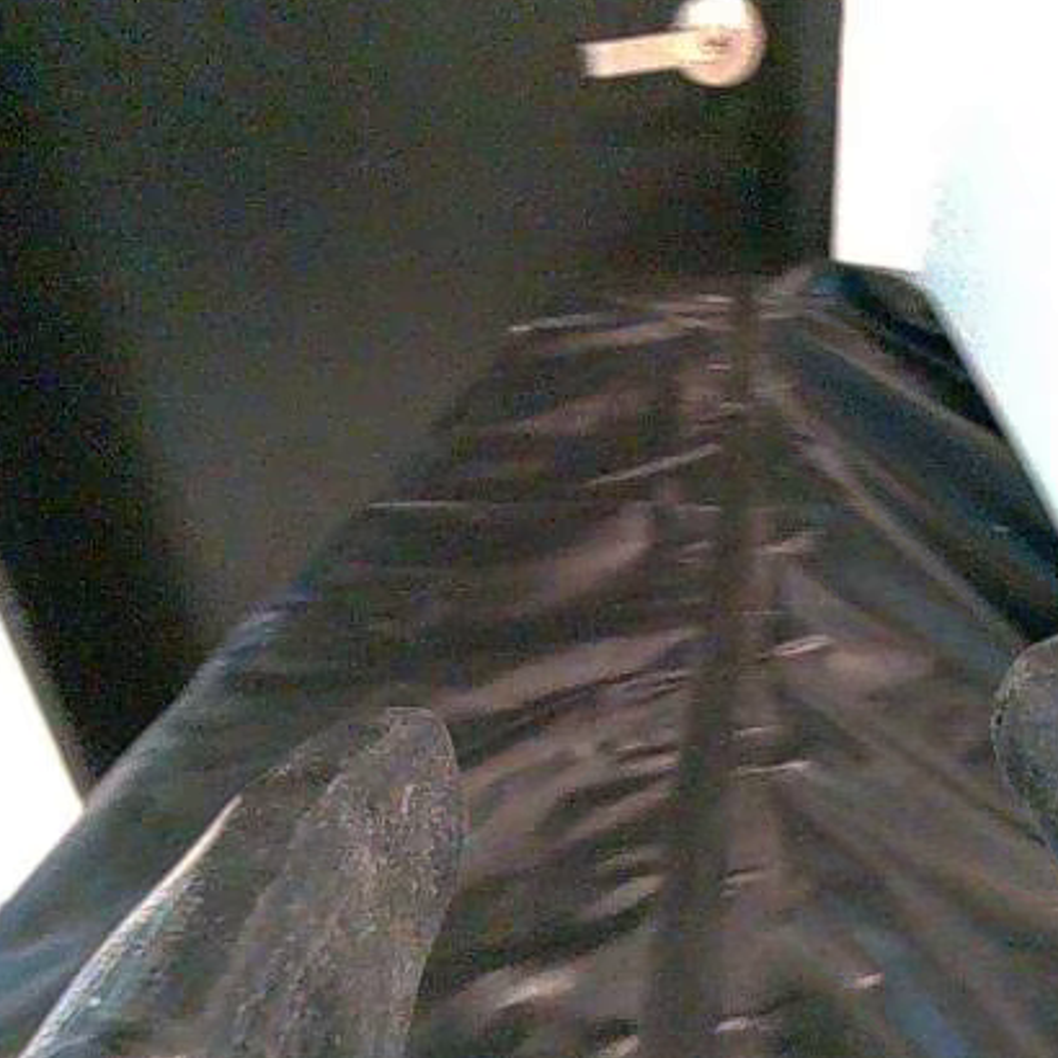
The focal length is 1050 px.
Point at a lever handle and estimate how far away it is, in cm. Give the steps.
Location: (677, 42)
Opposite edges: (605, 39), (765, 39)
Size in pixels = 765 - 605 = 160 px
Actual size ≈ 12.3 cm
Depth = focal length * actual size / size in pixels = 1050 * 12.3 / 160 = 80.7 cm
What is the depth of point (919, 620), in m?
0.327
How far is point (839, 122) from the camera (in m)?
0.716
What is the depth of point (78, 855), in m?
0.242
